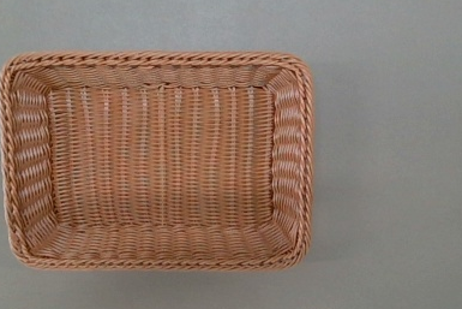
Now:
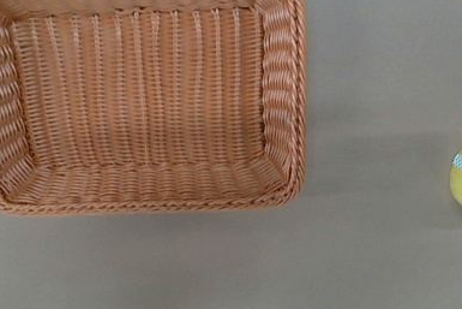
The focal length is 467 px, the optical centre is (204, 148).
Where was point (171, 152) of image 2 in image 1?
[185, 214]
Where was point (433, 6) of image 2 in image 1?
[426, 92]
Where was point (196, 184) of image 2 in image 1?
[208, 245]
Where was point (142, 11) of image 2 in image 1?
[167, 86]
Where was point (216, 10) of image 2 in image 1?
[233, 88]
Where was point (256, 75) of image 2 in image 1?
[266, 146]
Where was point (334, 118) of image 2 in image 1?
[337, 188]
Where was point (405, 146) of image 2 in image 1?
[403, 217]
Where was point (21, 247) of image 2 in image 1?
[35, 301]
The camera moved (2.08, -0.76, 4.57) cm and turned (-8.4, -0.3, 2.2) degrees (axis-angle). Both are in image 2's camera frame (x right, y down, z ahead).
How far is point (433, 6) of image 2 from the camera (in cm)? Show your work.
Match in image 1: (426, 92)
Lens distortion: small
With the camera's turn undone = (426, 92) rotated by (8.4, 0.3, -2.2) degrees = (432, 12)
Disparity in y = 12 - 6 = 6 px, too small to triangulate
Depth by eye: about 50.2 cm
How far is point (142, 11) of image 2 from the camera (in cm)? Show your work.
Match in image 1: (167, 86)
Lens distortion: small
With the camera's turn undone = (167, 86) rotated by (8.4, 0.3, -2.2) degrees = (165, 16)
Disparity in x = 165 - 142 = 23 px
Pixels from centre = 165 - 204 = -39 px
Depth = (focal length * move right - pixels from centre * move ahead) / disparity = (467 * 2.08 - (-39) * 4.57) / 23 = (971.36 - (-178.23)) / 23 = 1149.59 / 23 = 50.0 cm
